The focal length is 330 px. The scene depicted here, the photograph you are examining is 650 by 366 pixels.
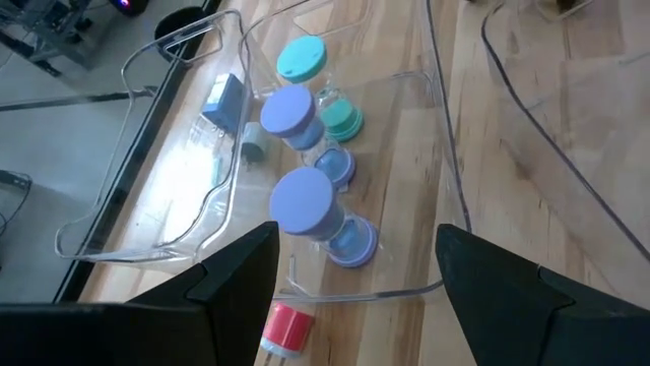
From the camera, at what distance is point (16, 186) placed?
2.495 meters

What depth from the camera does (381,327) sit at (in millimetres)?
249

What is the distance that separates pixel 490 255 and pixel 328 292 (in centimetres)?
21.4

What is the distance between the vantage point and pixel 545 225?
23.4 cm

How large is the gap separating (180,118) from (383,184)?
338mm

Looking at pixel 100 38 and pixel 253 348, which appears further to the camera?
pixel 100 38

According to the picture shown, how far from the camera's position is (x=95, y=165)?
2.252 metres

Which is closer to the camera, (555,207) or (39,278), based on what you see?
(555,207)

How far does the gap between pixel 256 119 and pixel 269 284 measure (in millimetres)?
329

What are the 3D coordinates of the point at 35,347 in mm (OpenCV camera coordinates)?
(-32, 18, 36)

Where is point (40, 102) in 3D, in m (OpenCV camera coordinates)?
(-2.810, -0.814, 3.182)

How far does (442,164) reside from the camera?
0.942ft

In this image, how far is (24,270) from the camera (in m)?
2.028

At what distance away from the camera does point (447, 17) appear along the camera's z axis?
36.0 centimetres

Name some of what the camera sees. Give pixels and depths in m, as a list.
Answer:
- lilac cylinders [304, 203]: 0.202 m
- blue block [222, 99]: 0.381 m
- teal cylinder [303, 59]: 0.266 m

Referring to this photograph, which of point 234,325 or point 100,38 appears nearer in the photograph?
point 234,325

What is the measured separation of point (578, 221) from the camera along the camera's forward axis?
227 mm

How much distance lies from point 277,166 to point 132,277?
0.702 ft
